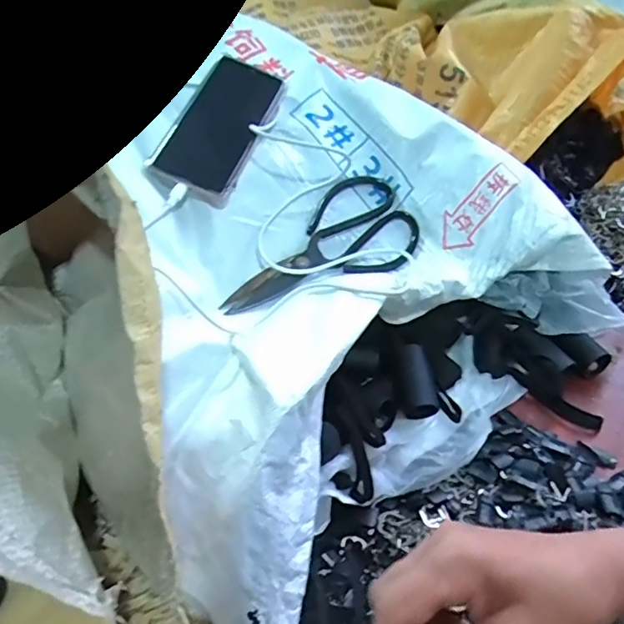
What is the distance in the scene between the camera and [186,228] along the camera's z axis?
472 millimetres

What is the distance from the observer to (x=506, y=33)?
620 mm

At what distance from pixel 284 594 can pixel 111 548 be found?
0.134 metres

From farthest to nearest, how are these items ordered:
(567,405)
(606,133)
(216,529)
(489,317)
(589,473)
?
(606,133)
(489,317)
(567,405)
(589,473)
(216,529)

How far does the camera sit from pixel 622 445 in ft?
1.456

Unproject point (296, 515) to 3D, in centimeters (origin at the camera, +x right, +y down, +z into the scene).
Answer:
(-1.0, 12.6, 32.7)

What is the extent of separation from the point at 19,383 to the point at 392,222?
0.352 m

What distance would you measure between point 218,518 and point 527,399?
320 mm

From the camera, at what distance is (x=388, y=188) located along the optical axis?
528mm

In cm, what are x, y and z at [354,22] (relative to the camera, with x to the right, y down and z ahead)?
(6.6, -44.1, 80.4)

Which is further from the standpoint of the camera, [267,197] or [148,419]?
[267,197]

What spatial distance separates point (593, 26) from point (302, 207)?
417 millimetres

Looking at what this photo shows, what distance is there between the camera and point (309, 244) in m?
0.503

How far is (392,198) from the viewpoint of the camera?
528 mm

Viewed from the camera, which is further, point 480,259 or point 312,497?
point 480,259

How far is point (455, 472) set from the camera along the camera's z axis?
427 mm

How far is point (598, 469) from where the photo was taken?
42.9 cm

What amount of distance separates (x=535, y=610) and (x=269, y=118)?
455 mm

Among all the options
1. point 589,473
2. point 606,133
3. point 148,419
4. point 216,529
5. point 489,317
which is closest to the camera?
point 148,419

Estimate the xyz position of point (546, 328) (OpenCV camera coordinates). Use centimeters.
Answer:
(22.5, 1.6, 50.5)

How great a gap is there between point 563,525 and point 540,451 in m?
0.074

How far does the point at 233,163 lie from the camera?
1.633 feet
